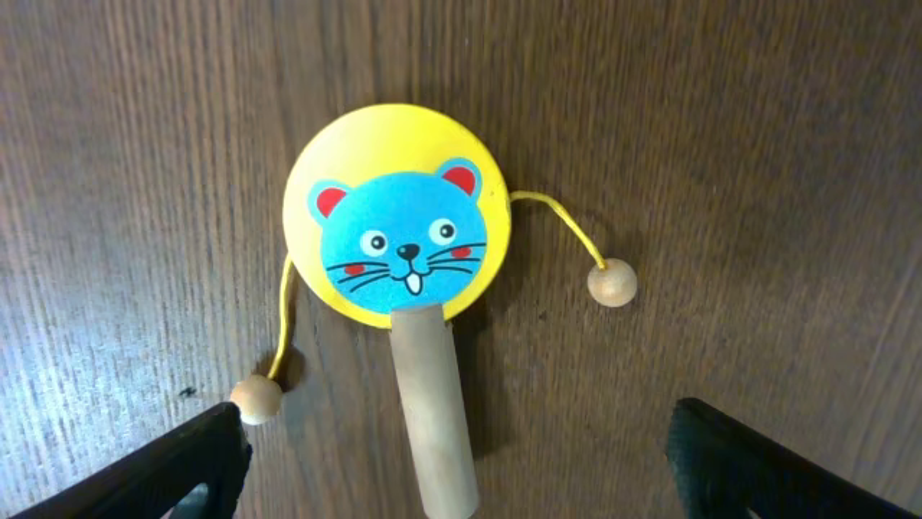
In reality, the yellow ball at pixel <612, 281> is 1.2 cm wide.
